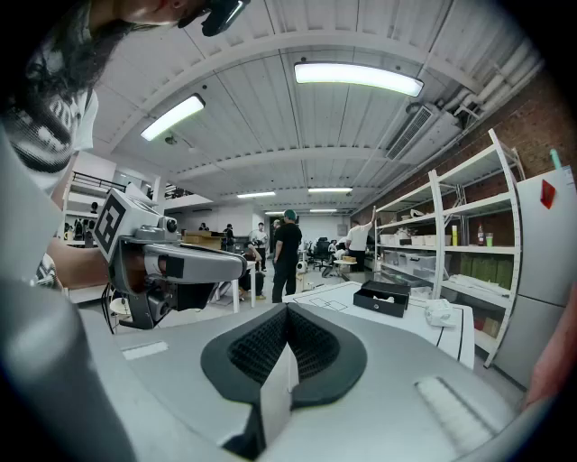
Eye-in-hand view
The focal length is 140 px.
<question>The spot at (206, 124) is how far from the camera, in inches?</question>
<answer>Maybe 66.6 inches.</answer>
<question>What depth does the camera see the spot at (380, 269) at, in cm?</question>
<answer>Roughly 167.9 centimetres from the viewpoint.</answer>
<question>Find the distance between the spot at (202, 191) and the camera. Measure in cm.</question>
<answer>It's roughly 432.6 centimetres from the lens.</answer>
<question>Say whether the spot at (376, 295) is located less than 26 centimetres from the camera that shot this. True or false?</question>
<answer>False.</answer>
